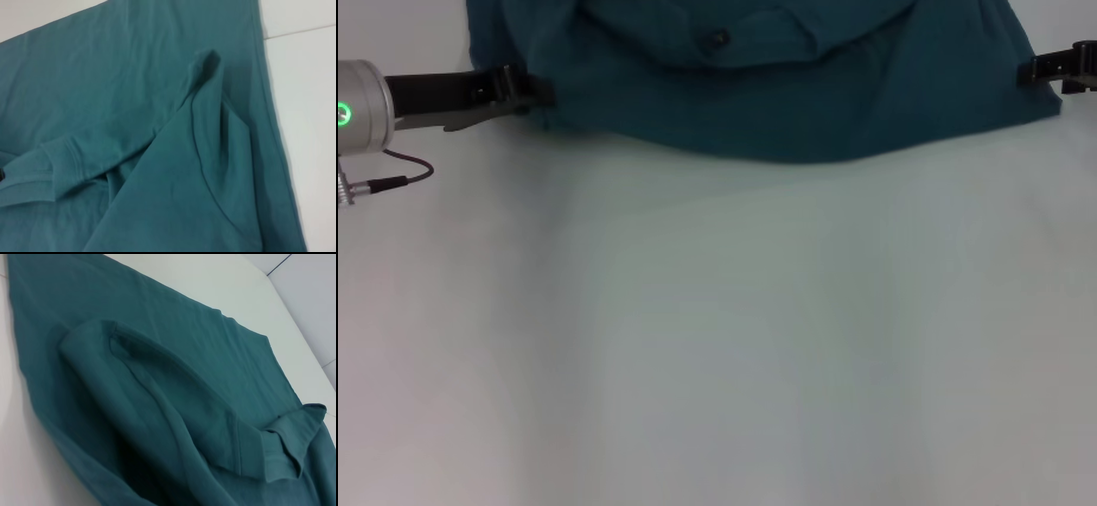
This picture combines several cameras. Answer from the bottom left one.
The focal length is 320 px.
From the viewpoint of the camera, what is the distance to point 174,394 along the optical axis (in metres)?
0.318

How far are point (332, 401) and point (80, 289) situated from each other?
655 mm

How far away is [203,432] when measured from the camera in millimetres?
314

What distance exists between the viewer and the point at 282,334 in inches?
31.26

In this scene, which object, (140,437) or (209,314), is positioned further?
(209,314)

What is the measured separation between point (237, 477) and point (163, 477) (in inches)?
4.33

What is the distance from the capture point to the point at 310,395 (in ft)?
2.210

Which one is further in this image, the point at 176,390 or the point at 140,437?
the point at 176,390

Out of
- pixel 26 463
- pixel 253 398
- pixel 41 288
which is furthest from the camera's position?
pixel 253 398

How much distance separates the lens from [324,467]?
0.443 meters

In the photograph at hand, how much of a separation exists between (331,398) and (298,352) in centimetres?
13.6

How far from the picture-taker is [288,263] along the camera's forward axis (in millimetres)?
1025

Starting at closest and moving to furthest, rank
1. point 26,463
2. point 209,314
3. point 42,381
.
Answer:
point 26,463, point 42,381, point 209,314

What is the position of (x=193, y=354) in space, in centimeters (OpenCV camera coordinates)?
(3.8, -3.6, 42.1)

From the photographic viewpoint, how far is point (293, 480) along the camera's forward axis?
1.274 feet

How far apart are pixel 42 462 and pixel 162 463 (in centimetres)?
8.5

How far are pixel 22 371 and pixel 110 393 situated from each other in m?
0.065

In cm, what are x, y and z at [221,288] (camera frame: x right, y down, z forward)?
(12.0, -19.7, 67.5)

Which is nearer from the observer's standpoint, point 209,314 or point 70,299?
point 70,299

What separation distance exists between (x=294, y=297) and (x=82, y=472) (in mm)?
960

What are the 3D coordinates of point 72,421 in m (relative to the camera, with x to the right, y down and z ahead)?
(-0.067, 0.029, 0.235)

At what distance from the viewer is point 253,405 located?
44.3 cm

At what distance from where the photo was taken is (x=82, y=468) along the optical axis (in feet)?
0.717
